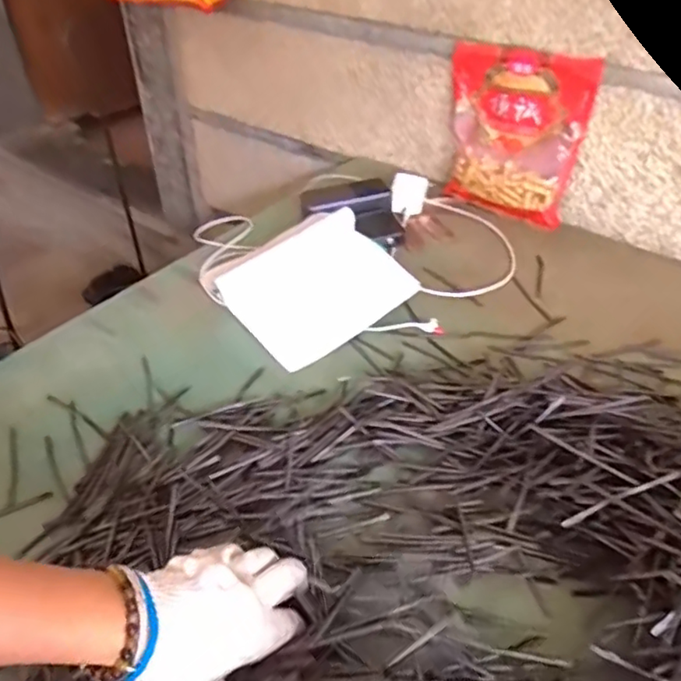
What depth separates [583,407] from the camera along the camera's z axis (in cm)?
56.1

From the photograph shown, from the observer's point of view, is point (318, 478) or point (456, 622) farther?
point (318, 478)

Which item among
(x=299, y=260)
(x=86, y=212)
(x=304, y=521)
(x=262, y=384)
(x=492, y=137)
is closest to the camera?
(x=304, y=521)

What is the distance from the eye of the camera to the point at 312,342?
0.842 meters

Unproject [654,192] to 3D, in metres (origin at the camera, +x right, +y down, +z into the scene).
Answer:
(0.436, -0.206, 0.843)

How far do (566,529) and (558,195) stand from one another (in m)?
0.577

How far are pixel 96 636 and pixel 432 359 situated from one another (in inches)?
18.56

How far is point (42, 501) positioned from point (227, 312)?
33.0 cm

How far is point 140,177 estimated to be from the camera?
5.685ft

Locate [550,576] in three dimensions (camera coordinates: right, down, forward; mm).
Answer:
(170, 191, 490)

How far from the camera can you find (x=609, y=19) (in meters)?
0.776

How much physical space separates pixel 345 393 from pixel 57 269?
4.480 feet

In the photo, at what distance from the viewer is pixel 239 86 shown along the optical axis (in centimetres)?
122.3

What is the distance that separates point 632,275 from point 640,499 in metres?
0.439

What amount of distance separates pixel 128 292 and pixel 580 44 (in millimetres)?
674

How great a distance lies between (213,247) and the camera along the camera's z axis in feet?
2.755

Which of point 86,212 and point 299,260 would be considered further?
point 86,212

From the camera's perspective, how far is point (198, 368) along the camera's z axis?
29.17 inches

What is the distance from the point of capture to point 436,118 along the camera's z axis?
98.7 cm

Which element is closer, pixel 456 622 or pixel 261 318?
pixel 456 622

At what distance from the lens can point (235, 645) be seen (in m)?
0.364

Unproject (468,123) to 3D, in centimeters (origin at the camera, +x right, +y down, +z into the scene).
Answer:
(19.9, -33.6, 94.6)

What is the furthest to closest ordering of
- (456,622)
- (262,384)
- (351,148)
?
(351,148), (262,384), (456,622)
